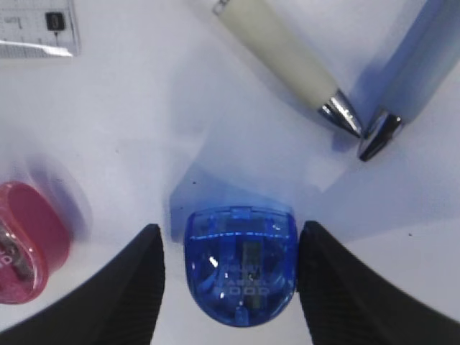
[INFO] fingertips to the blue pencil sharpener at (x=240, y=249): 1.4 centimeters
